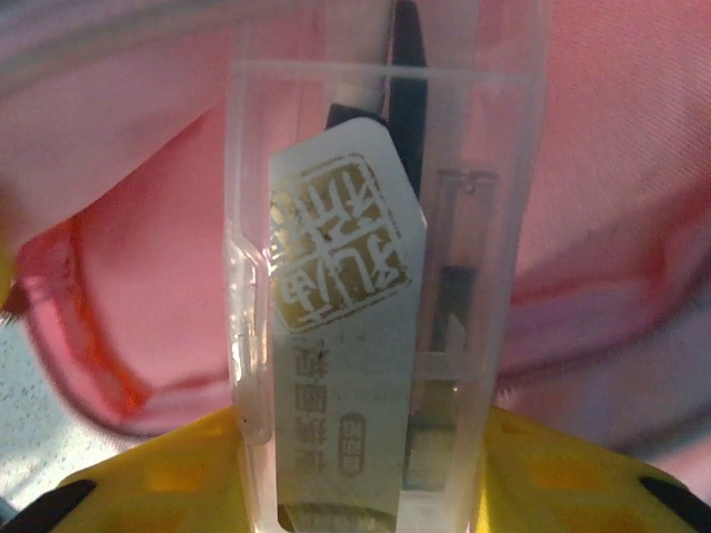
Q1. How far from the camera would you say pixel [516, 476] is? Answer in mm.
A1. Around 63 mm

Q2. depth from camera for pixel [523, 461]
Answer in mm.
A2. Around 69 mm

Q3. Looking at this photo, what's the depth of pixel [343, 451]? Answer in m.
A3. Around 0.071 m

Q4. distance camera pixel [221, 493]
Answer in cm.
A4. Around 6.1 cm

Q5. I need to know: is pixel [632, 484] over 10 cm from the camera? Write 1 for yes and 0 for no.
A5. 0

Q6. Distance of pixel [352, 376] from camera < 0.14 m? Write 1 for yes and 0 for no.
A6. 1

